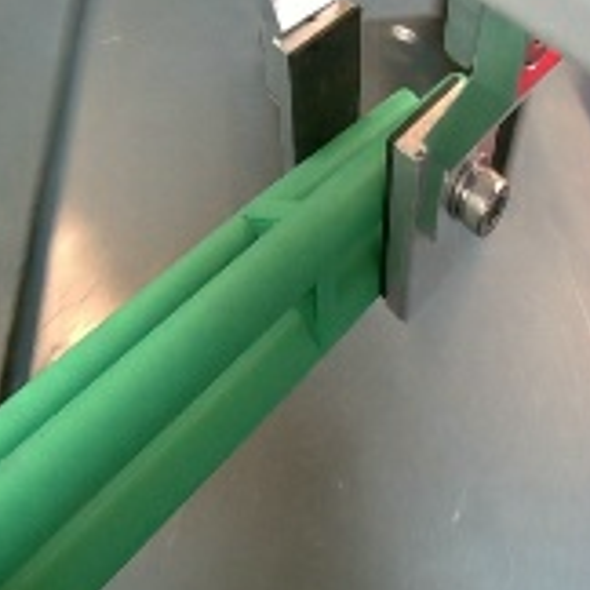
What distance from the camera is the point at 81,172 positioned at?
30.4 centimetres

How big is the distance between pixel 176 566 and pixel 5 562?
117 mm

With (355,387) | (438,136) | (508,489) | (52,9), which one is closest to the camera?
(438,136)

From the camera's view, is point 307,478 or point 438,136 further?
point 307,478

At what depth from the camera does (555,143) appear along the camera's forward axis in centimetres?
30.1

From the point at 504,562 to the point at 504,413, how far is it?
0.047 meters

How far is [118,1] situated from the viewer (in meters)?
0.381

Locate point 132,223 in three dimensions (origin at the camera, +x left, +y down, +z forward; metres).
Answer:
(0.078, -0.025, 0.285)

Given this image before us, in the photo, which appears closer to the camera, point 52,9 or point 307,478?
point 307,478

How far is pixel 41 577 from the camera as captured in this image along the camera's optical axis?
0.101 meters

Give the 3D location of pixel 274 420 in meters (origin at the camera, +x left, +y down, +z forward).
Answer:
(0.008, 0.038, 0.228)

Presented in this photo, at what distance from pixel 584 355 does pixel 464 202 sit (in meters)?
0.149

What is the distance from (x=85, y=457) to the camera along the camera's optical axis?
0.320 ft

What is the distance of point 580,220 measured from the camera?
273mm

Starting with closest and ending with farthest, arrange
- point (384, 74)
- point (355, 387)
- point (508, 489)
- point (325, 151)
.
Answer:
point (325, 151) < point (508, 489) < point (355, 387) < point (384, 74)

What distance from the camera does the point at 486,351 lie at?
0.783 ft

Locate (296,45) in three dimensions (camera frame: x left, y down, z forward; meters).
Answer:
(-0.001, -0.043, 0.133)

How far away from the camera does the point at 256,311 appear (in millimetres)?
113

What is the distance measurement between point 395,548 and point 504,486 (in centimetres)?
4.7

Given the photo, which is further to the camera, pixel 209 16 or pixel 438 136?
pixel 209 16

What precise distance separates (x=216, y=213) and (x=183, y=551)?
12.9 centimetres

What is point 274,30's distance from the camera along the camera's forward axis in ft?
0.444

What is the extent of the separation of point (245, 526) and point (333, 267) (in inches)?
4.30
